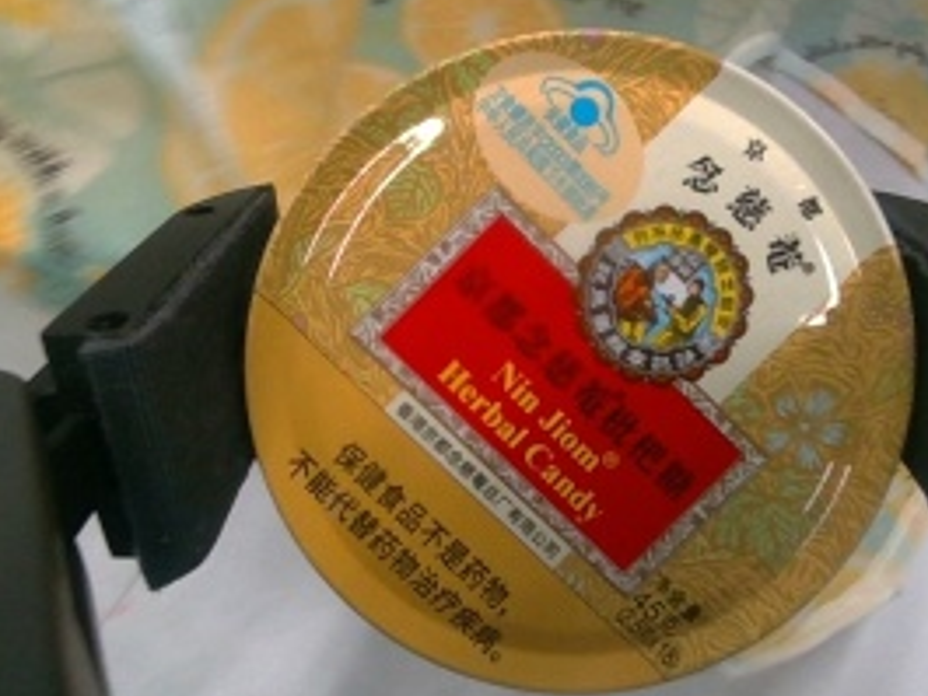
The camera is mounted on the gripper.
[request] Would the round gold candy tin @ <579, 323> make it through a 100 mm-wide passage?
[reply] yep
